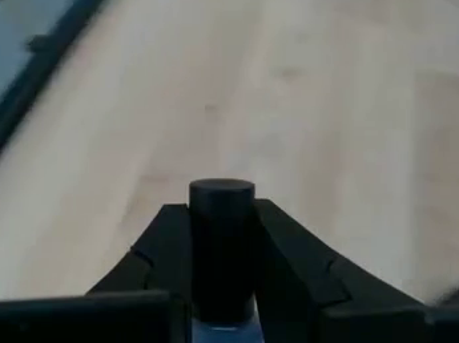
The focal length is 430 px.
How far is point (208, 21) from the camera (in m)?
0.411
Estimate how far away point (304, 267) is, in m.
0.070
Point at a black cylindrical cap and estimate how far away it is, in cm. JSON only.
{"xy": [220, 196], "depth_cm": 9.4}
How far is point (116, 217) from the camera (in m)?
0.299
